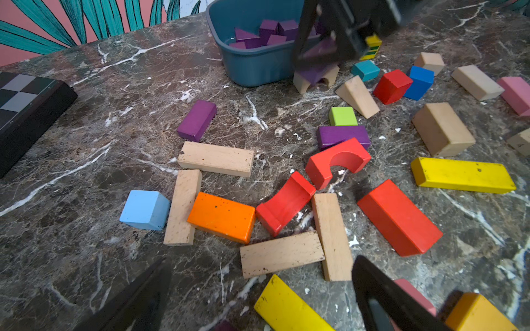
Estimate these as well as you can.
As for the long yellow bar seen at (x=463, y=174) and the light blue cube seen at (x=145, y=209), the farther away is the long yellow bar.
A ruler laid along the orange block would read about 61 millimetres.
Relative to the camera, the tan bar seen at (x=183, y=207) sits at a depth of 194 millimetres.
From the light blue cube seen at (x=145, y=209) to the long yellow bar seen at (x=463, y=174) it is 337 millimetres.
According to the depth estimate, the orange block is 173 millimetres from the camera.
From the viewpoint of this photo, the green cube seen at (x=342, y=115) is 249 millimetres away.
